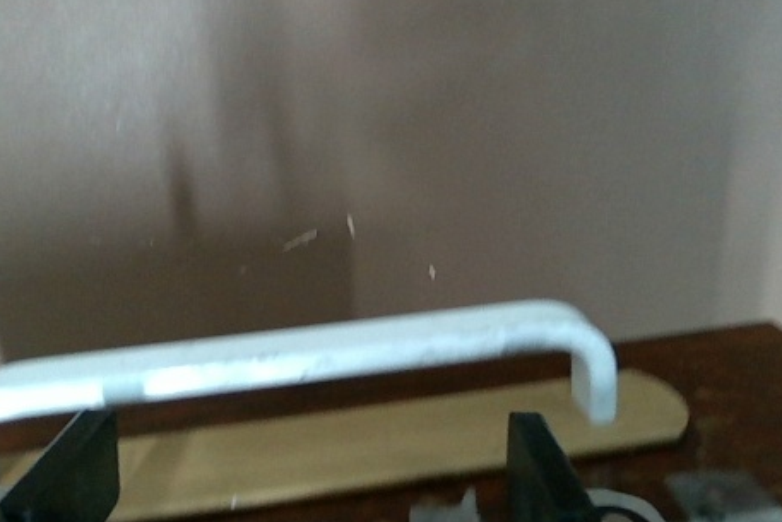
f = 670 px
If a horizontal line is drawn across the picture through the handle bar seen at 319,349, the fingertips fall below it.
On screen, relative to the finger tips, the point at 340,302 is higher.
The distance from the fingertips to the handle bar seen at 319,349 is 2 cm.
